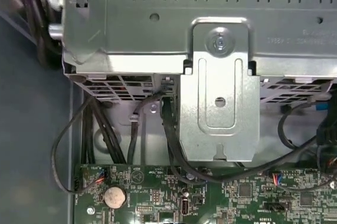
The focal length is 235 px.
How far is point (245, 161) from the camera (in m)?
0.140
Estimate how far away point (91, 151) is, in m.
0.239
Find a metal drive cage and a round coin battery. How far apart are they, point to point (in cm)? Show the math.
Metal drive cage: at (220, 106), depth ≈ 14.3 cm
Round coin battery: at (114, 196), depth ≈ 21.7 cm
Offset in the image plane ≈ 10.6 cm
Depth offset = 21.7 - 14.3 = 7.4 cm
Total distance = √(offset in the image plane² + depth offset²) = √(10.6² + 7.4²) = 12.9 cm
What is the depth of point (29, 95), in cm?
15.4
